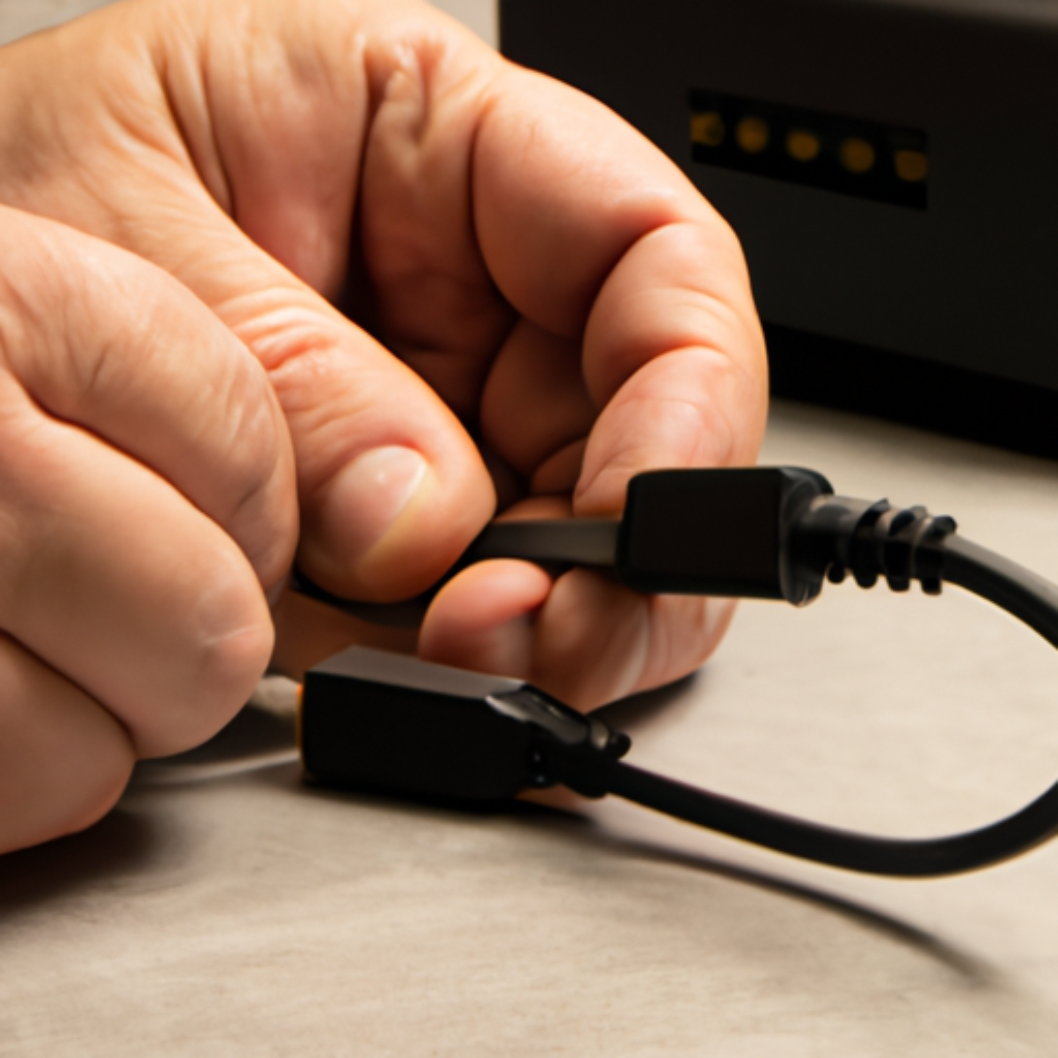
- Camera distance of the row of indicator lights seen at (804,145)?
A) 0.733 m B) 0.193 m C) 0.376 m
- C
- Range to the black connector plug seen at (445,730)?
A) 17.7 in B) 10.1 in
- B
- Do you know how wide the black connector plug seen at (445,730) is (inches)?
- 0.6 in
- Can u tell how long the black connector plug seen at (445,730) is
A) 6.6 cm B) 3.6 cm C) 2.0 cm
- B
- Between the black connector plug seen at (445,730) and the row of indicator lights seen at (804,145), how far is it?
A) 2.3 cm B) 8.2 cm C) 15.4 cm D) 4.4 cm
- C
